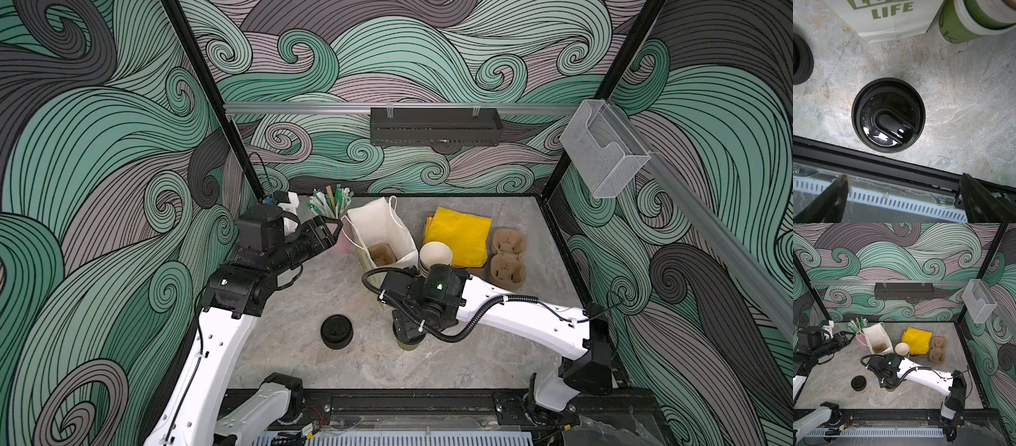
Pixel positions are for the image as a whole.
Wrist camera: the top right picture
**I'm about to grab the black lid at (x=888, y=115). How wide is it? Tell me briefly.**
Somewhere near 8.9 cm.

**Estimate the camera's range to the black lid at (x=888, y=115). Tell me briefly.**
13.8 cm, roughly.

